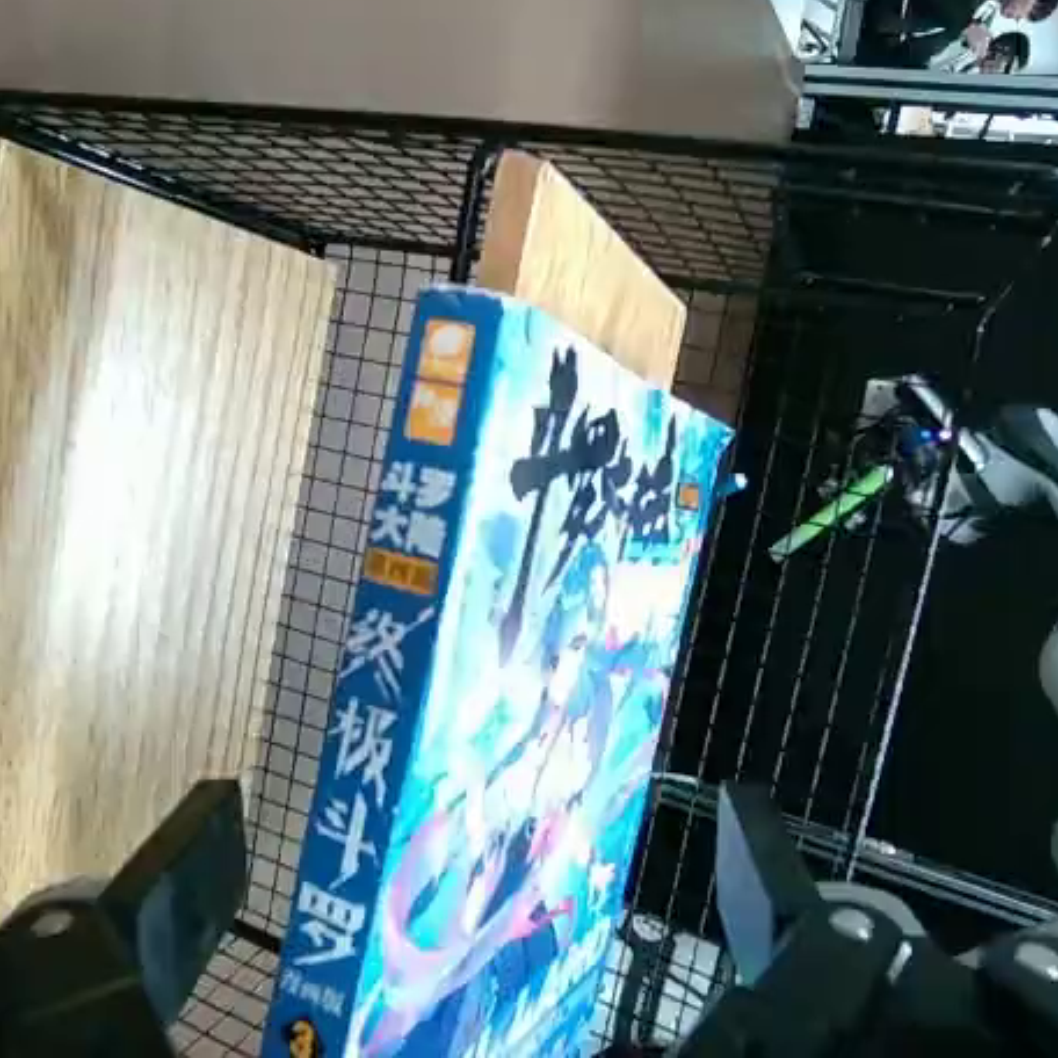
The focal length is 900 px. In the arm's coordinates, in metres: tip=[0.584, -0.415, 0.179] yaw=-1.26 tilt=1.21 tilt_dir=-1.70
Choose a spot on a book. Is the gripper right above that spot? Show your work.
Book: at (544, 499)
Where the gripper would land: (451, 793)
Gap right in the image: about 0.039 m
Gap up in the image: about 0.039 m
Image right, in the arm's axes = (cos(yaw), sin(yaw)) = (cos(-1.26), sin(-1.26)) = (0.306, -0.952)
Image up, in the arm's axes = (-sin(yaw), cos(yaw)) = (0.952, 0.306)
Move = gap right * image right + gap up * image up = 0.039 * (0.306, -0.952) + 0.039 * (0.952, 0.306) = (0.049, -0.025) m
Goal = tip + move = (0.584, -0.415) + (0.049, -0.025) = (0.633, -0.440) m
Length of the move = sqrt(0.049^2 + (-0.025)^2) = 0.055 m
Lined up (within 0.02 m)? 0.055 >= 0.02, so no
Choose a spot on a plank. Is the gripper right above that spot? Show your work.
Plank: at (142, 339)
Where the gripper would land: (451, 793)
Gap right in the image: about 0.095 m (measured in the arm's xy plane; from this camera angle, the point appears left of the landing spot)
Gap up in the image: about 0.030 m
Image right, in the arm's axes = (cos(yaw), sin(yaw)) = (cos(-1.26), sin(-1.26)) = (0.306, -0.952)
Image up, in the arm's axes = (-sin(yaw), cos(yaw)) = (0.952, 0.306)
Move = gap right * image right + gap up * image up = 0.095 * (0.306, -0.952) + 0.030 * (0.952, 0.306) = (0.058, -0.081) m
Goal = tip + move = (0.584, -0.415) + (0.058, -0.081) = (0.642, -0.496) m
Length of the move = sqrt(0.058^2 + (-0.081)^2) = 0.100 m
Lined up (within 0.02 m)? 0.100 >= 0.02, so no
